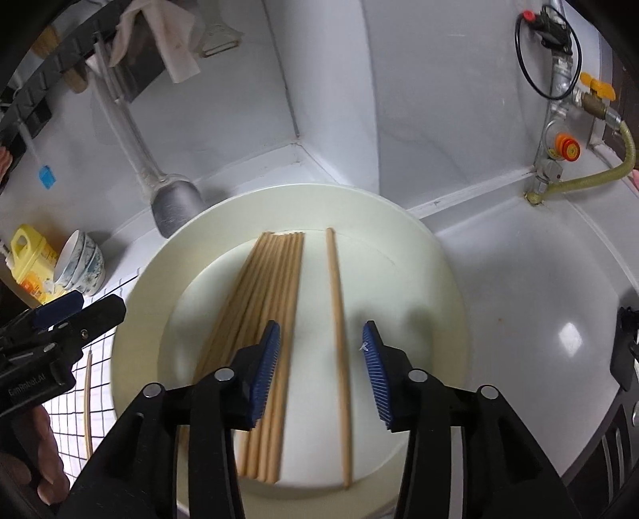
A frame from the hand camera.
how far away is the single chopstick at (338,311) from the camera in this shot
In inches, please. 8.0 in.
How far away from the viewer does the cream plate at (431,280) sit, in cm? 17.2 cm.
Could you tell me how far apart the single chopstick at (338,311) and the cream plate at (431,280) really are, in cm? 8.0 cm.
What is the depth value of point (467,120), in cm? 17.3 cm.
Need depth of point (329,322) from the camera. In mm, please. 200 mm.
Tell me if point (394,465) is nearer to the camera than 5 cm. Nope.
